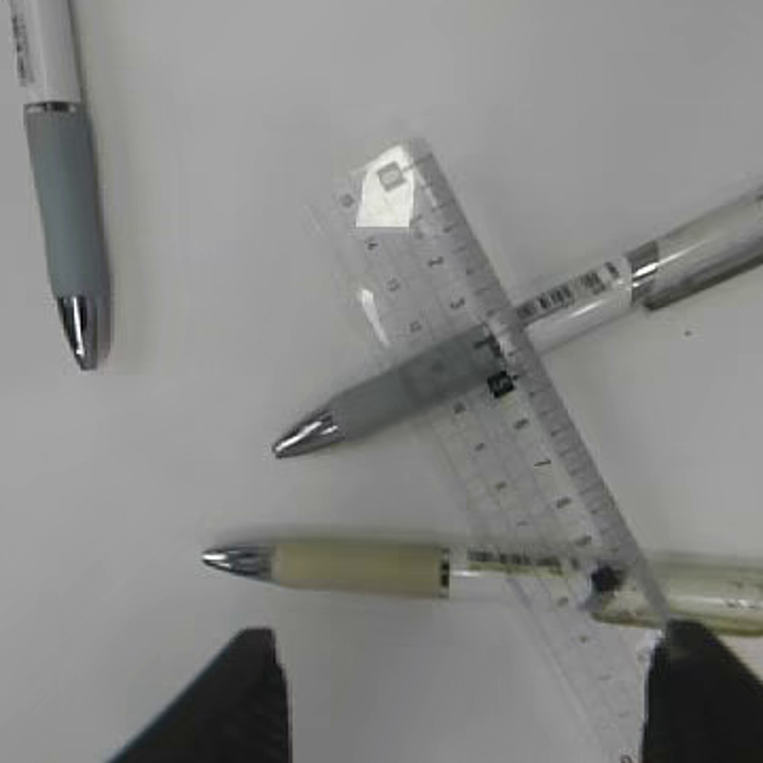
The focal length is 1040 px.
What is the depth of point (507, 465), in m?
0.239
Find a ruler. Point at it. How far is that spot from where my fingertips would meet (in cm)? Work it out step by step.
Where the fingertips would meet: at (461, 654), depth ≈ 12.1 cm
Ruler: at (427, 285), depth ≈ 23.3 cm
Forward = object depth - fingertip depth = 23.3 - 12.1 = 11.2 cm
Right of the fingertips ≈ -0.9 cm
Down from the fingertips ≈ -5.9 cm
Total distance = sqrt(forward^2 + right^2 + down^2) = sqrt(11.2^2 + (-0.9)^2 + (-5.9)^2) = 12.7 cm
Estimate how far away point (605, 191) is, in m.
0.234
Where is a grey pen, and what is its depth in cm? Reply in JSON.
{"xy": [39, 1], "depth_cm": 21.5}
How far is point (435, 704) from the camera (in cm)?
24.9
